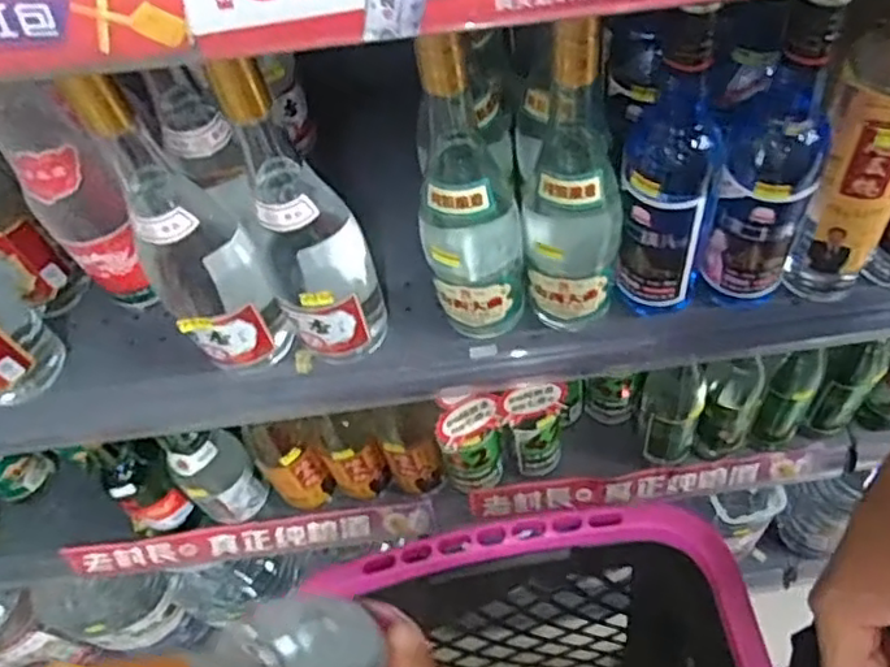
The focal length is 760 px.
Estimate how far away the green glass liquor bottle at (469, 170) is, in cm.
50.8
